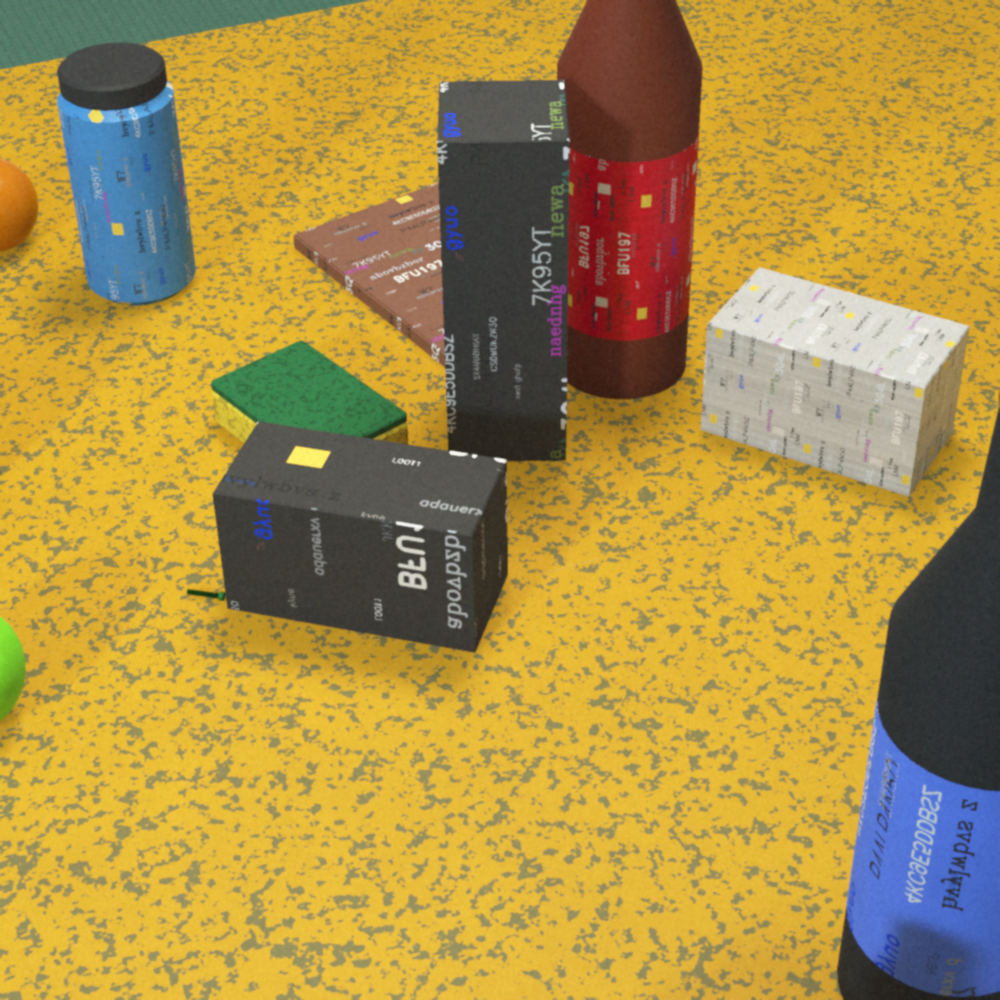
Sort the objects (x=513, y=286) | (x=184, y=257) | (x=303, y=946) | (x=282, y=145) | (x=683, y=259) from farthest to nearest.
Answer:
(x=282, y=145) → (x=184, y=257) → (x=683, y=259) → (x=513, y=286) → (x=303, y=946)

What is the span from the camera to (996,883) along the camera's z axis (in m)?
0.683

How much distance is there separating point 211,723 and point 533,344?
0.856 feet

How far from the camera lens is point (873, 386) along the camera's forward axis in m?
0.995

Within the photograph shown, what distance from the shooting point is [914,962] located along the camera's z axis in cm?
71.8

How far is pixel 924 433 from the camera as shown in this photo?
1009 mm

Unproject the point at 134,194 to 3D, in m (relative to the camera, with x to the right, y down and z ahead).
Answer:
(-0.213, -0.178, 1.128)

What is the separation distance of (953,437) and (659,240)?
196 mm

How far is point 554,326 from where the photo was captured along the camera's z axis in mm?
998

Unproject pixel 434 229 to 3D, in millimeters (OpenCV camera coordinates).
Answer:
(-42, -171, 1229)

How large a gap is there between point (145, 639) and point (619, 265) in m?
0.322

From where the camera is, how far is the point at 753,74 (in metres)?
1.418

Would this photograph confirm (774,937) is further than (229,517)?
No

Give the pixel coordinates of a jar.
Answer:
(126, 172)

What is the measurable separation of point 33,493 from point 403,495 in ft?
0.785

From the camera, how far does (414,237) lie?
122.1cm

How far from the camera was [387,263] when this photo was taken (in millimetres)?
1197

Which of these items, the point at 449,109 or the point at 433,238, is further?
the point at 433,238
